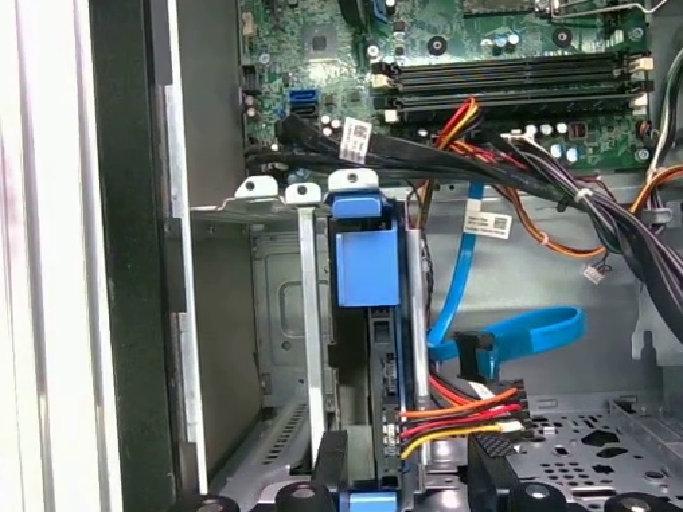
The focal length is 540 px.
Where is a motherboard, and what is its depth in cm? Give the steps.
Position in the image: (381, 23)
Endpoints: (241, 45), (646, 45)
Size in pixels = 646 − 241 = 405 px
Actual size ≈ 24.3 cm
Depth = focal length × actual size ÷ size in pixels = 540 × 24.3 ÷ 405 = 32.4 cm
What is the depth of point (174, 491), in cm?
17.4
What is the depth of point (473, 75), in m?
0.313
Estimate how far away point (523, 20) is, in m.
0.318
